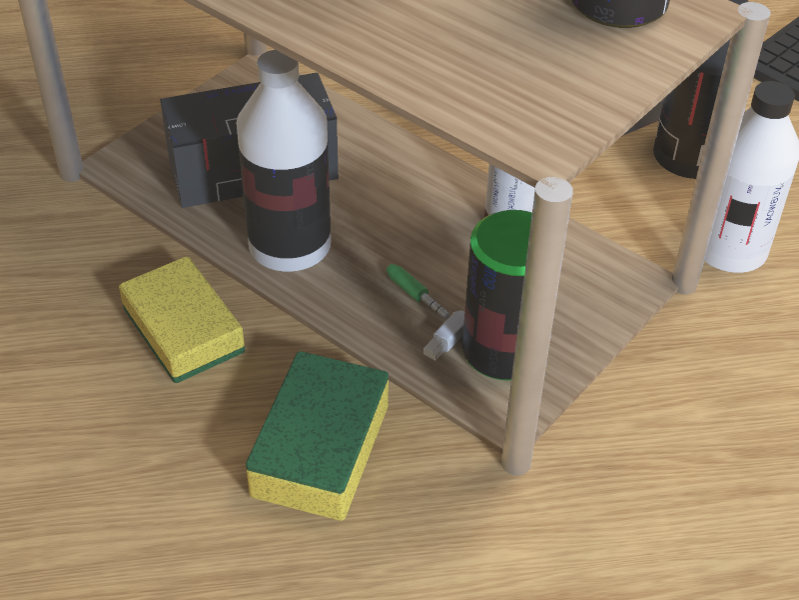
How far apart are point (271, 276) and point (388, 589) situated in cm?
30.0

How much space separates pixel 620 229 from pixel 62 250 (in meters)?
0.473

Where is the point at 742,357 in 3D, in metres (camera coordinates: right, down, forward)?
(0.268, 0.045, 0.992)

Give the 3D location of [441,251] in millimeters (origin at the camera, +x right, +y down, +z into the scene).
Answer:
(35, -40, 1059)

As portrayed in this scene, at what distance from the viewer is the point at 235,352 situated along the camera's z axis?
981 mm

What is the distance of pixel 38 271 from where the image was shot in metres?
1.045

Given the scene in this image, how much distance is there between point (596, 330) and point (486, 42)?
0.915ft

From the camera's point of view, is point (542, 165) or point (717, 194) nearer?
point (542, 165)

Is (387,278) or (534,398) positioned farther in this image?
(387,278)

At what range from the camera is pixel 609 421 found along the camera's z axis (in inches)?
37.29

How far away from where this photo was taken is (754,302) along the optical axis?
3.390 feet

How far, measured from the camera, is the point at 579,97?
785mm

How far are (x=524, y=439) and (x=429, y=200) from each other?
29.3 centimetres

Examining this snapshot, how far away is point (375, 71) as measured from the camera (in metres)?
0.800

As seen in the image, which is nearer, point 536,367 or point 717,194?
point 536,367

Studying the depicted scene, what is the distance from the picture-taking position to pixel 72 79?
122.2 centimetres

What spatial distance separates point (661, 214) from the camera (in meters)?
1.104
